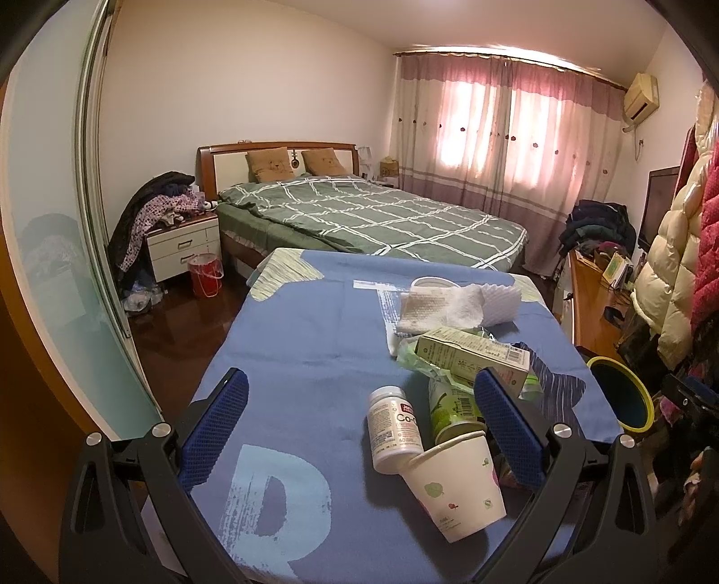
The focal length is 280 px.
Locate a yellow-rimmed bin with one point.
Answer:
[622,391]

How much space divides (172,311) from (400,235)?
1.538 metres

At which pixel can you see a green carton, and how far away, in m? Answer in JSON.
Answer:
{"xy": [472, 354], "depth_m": 0.241}

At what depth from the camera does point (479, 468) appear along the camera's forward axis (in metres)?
0.174

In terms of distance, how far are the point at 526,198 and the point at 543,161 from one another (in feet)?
1.581

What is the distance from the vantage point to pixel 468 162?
9.150ft

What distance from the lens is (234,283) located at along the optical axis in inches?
75.99

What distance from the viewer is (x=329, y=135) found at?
2.693 metres

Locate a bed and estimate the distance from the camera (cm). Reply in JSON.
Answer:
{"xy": [372, 215], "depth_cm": 173.7}

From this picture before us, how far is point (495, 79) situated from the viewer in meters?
2.120

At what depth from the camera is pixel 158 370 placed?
1152 mm

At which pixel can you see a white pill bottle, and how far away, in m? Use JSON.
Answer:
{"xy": [393, 422], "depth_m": 0.226}

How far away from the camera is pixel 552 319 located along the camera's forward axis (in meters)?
0.477

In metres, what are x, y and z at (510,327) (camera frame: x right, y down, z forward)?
(0.279, 0.057, 0.443)

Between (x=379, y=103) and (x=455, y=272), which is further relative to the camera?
(x=379, y=103)

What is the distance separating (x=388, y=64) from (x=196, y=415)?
4187 millimetres

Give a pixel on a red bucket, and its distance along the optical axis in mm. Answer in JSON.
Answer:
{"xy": [205, 274], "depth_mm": 1680}

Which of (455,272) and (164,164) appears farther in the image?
(164,164)

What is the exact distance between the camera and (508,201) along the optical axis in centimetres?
265.4

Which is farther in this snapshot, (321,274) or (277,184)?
(277,184)

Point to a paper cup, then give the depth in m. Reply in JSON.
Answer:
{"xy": [458, 484], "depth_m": 0.166}

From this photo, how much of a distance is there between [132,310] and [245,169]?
4.869 ft

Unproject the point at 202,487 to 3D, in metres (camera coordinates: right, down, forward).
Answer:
(-0.140, 0.174, 0.178)
